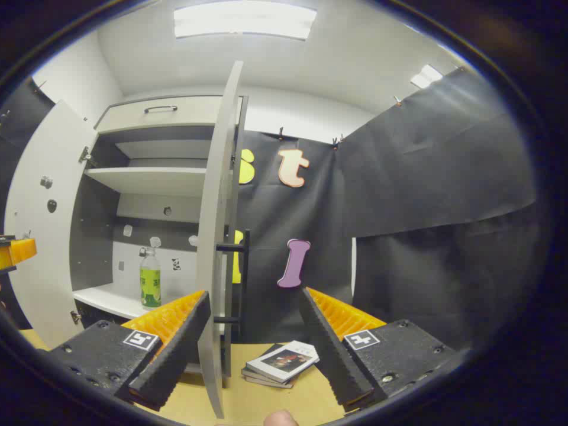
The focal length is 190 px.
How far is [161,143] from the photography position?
0.52 metres

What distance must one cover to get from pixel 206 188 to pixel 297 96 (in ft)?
5.32

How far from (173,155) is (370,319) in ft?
2.58

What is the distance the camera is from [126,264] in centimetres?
51.1

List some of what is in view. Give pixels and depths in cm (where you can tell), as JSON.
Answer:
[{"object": "wooden tabletop", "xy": [310, 391]}, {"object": "bottle", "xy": [150, 284], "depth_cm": 34.3}]

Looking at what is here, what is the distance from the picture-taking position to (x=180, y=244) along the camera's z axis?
1.981 feet

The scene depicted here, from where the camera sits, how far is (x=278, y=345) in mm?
722

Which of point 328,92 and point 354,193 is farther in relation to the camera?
point 328,92

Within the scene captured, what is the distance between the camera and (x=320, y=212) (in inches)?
40.52

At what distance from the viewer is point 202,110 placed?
459 mm

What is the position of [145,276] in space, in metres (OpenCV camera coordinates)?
(-0.328, 0.176, 0.341)

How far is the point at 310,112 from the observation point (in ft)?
4.19

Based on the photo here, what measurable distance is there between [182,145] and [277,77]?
1.39 meters

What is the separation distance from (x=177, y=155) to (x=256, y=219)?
19.95 inches

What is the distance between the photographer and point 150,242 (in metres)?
0.56

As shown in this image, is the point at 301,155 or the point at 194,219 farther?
the point at 301,155

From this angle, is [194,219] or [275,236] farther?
[275,236]

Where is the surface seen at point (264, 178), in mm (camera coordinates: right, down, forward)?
(-104, -209, 999)
